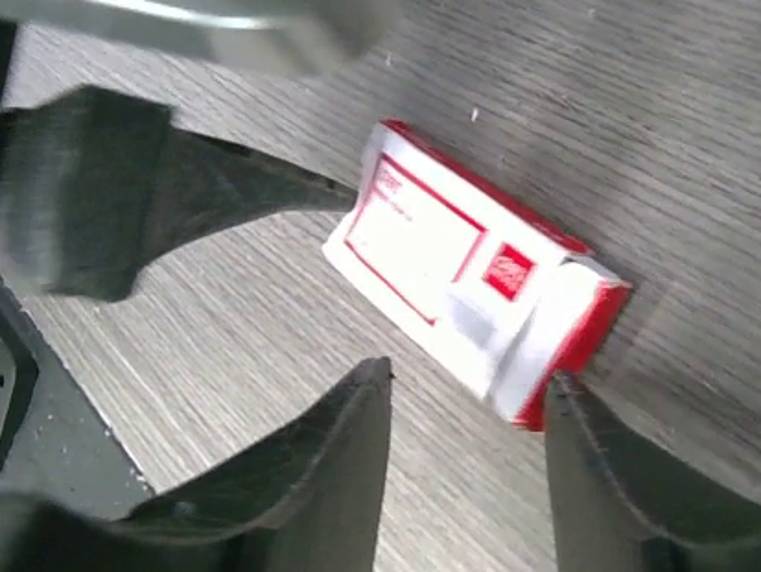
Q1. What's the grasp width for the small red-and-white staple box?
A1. 4.0 cm.

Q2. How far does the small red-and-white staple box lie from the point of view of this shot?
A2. 15.8 cm.

